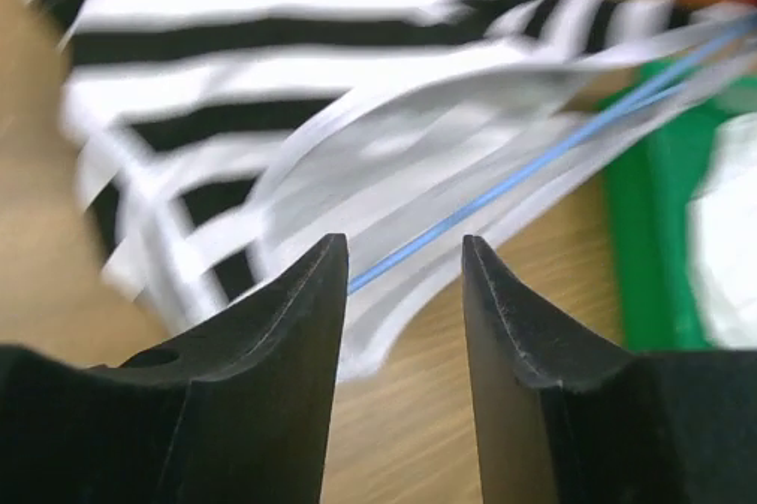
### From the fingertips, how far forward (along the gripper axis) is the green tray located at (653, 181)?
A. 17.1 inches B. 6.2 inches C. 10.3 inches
B

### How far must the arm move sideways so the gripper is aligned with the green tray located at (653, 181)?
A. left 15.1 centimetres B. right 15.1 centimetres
B

